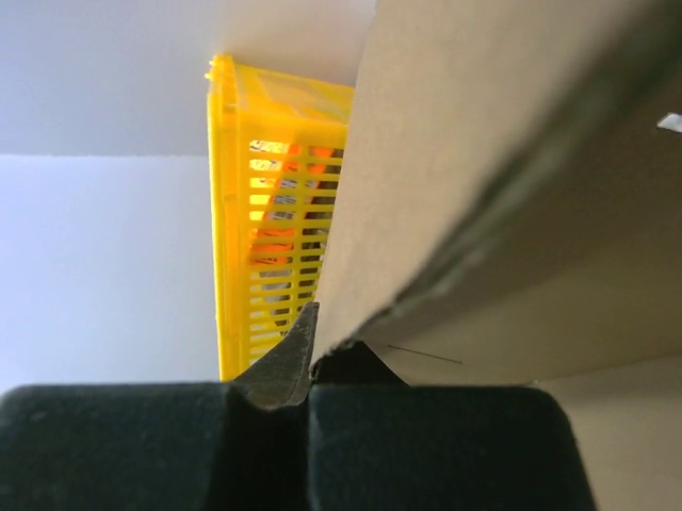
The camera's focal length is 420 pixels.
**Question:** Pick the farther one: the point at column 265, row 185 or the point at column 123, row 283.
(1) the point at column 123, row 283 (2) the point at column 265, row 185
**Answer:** (1) the point at column 123, row 283

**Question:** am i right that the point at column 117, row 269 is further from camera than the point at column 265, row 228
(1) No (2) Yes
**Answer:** (2) Yes

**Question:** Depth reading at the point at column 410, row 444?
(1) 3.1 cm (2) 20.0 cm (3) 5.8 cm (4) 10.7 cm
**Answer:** (1) 3.1 cm

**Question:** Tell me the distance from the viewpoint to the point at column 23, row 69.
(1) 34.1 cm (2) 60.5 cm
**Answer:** (2) 60.5 cm

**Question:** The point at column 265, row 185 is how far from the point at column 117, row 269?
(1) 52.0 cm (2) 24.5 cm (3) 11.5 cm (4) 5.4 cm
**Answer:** (1) 52.0 cm

